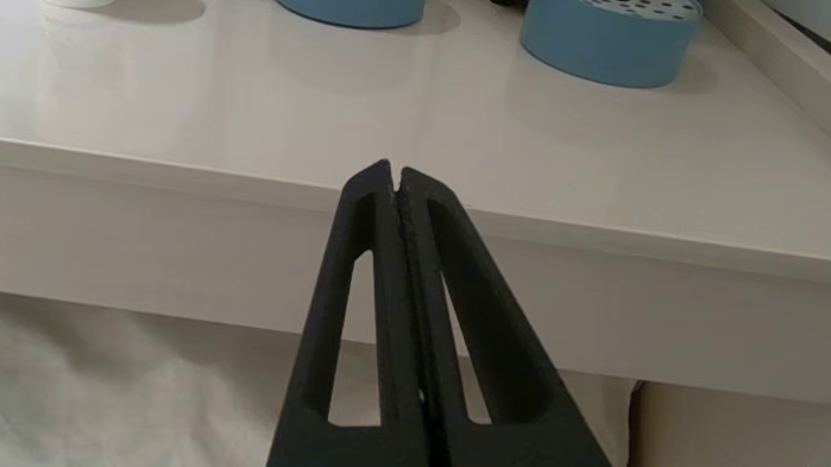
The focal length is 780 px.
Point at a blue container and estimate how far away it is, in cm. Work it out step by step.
Position in the image: (610, 23)
Opposite edges: (528, 4), (688, 47)
Apparent size = √((688 - 528)² + (47 - 4)²) = 166 px
Physical size ≈ 11.3 cm
Depth = focal length × physical size / apparent size = 780 × 11.3 / 166 = 53.1 cm
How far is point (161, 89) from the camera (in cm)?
44.5
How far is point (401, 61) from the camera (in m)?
0.526
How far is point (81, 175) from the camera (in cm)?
38.5
